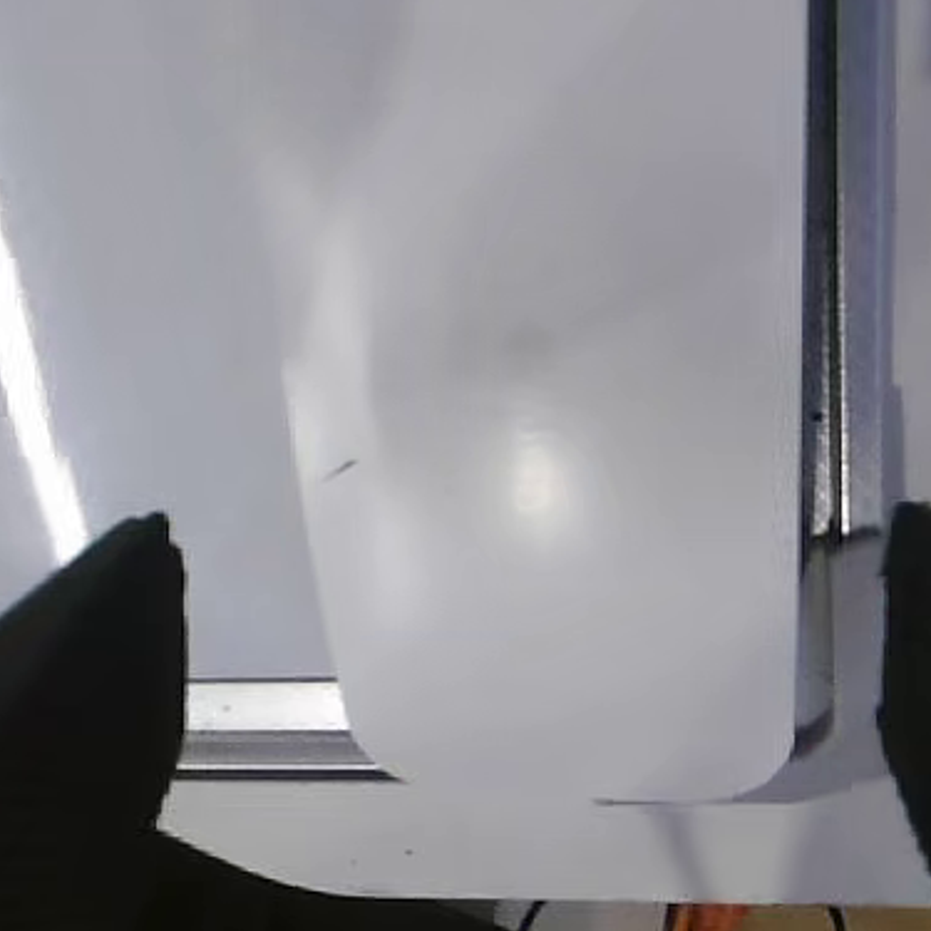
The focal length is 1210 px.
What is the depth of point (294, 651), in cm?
19.9
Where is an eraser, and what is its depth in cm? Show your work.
Location: (537, 281)
Endpoints: (286, 291), (800, 291)
Size in the image = 800 - 286 = 514 px
Actual size ≈ 5.7 cm
Depth = focal length × actual size / size in the image = 1210 × 5.7 / 514 = 13.4 cm
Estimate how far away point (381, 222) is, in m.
0.134
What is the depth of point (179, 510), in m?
0.191
